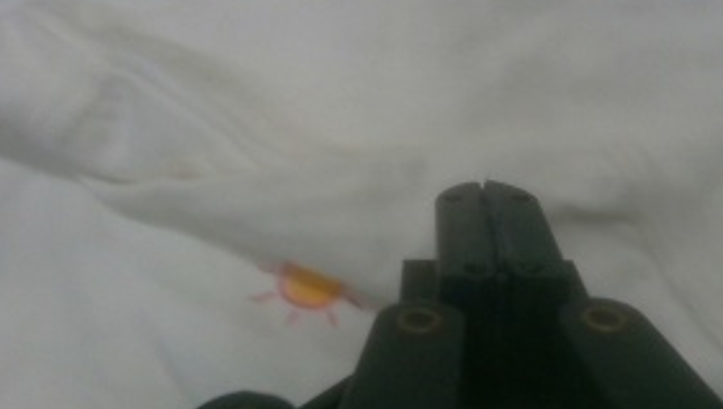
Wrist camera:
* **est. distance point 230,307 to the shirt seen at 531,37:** 10.6 cm
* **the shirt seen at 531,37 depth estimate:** 14.7 cm
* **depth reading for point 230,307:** 14.6 cm
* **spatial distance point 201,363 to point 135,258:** 3.4 cm
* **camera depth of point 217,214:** 14.7 cm
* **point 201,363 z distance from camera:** 14.3 cm
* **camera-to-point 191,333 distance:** 14.6 cm
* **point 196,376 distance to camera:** 14.3 cm
